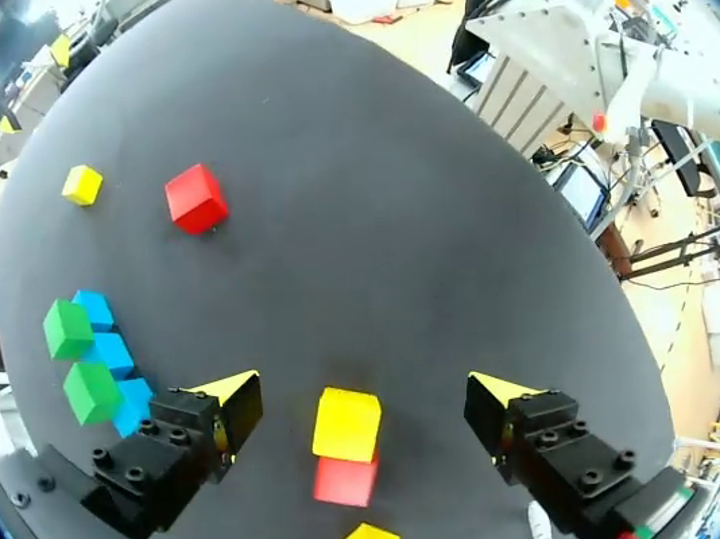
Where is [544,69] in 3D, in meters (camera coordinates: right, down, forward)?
(0.278, -0.306, 0.281)

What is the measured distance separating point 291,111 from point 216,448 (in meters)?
0.223

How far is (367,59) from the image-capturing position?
0.211 m

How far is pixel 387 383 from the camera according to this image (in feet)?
0.514

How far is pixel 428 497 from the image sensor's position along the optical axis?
139 mm

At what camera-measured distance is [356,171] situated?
184mm

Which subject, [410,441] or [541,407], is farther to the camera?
[410,441]

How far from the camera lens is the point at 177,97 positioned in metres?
0.206

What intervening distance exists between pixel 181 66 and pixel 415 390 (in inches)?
15.68

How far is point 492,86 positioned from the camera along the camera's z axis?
1.347 feet

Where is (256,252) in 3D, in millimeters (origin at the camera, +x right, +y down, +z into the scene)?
(-66, -11, 173)

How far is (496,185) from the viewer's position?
0.603 ft

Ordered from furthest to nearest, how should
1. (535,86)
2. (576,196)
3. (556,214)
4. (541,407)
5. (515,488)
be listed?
(576,196) > (535,86) > (556,214) > (515,488) > (541,407)

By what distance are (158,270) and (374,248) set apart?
15.6cm

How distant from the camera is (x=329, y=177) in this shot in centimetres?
18.3

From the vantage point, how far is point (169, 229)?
0.176m

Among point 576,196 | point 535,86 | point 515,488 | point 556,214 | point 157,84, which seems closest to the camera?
point 515,488

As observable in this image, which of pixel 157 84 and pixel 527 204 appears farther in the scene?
pixel 157 84

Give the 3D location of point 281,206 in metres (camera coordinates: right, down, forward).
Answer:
(-0.052, -0.041, 0.179)

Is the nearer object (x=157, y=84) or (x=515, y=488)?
(x=515, y=488)

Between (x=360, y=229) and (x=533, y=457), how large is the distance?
5.97 inches

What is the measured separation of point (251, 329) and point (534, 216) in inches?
8.29

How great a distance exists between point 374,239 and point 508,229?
0.312 ft
